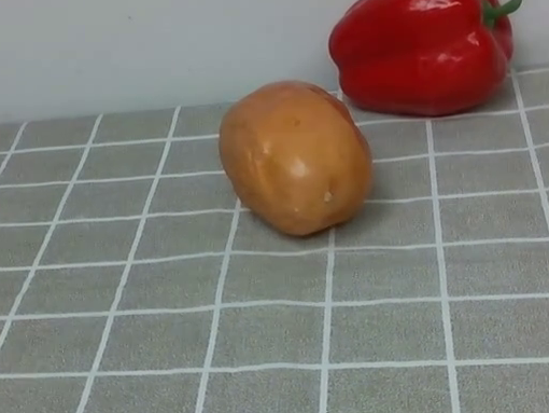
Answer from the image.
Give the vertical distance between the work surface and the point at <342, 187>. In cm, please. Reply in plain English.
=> It's 3.0 centimetres up.
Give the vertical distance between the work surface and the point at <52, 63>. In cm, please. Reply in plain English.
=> Its height is 2.8 centimetres.
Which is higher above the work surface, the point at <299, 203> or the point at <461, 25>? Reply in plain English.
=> It's the point at <461, 25>.
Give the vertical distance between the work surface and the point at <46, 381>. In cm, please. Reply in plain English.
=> It's 0.0 centimetres up.
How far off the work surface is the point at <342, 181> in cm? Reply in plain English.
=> Its height is 3.2 centimetres.
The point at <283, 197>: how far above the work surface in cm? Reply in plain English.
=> It's 2.9 centimetres up.
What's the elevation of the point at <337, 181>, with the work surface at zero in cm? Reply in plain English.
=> Its height is 3.3 centimetres.
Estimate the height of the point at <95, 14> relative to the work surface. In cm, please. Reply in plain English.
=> Its height is 5.4 centimetres.
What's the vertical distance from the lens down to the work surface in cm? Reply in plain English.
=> The camera is at 25.0 centimetres.
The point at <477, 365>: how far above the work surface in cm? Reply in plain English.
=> Its height is 0.0 centimetres.
